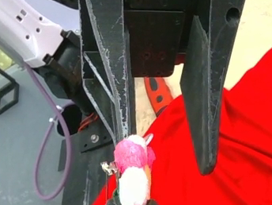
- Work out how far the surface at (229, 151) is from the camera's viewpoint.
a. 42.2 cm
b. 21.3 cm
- a.
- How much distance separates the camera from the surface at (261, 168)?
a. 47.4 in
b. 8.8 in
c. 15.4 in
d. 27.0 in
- c.
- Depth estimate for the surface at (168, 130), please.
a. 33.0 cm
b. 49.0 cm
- b.
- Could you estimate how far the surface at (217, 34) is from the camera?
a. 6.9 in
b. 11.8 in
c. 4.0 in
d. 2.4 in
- a.
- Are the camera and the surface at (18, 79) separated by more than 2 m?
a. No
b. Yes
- a.
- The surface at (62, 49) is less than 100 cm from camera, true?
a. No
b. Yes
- b.
